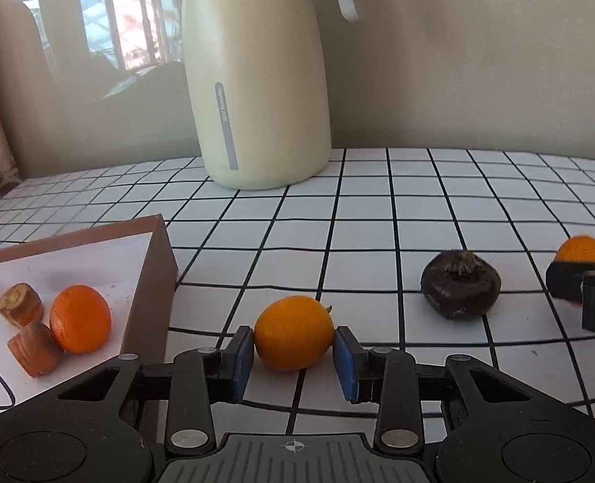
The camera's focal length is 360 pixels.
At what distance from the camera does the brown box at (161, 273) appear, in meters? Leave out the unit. 0.197
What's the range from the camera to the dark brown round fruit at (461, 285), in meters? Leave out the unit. 0.165
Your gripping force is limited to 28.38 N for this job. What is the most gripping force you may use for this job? You may use up to 28.38 N of gripping force.
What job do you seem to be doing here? Picking up small fruits, probably to box them
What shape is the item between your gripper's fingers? It is round, like a slightly oval ball.
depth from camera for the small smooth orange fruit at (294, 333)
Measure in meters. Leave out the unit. 0.141
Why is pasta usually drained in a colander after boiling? The holes let the hot water run out while keeping the pasta in.
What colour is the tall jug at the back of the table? The jug is a pale cream colour.
